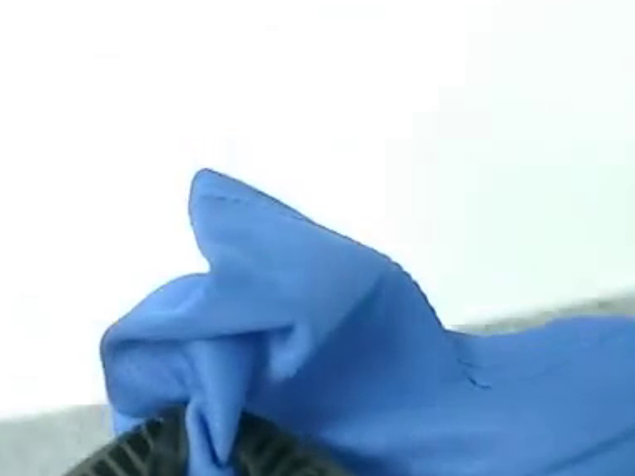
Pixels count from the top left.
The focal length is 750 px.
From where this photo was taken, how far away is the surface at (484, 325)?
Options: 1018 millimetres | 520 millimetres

520 millimetres

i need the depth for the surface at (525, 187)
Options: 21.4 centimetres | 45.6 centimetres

45.6 centimetres

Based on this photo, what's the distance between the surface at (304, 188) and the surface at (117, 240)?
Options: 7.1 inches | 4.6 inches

4.6 inches

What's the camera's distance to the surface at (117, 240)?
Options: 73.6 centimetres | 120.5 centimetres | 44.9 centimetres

44.9 centimetres

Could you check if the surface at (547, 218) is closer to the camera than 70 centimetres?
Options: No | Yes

Yes

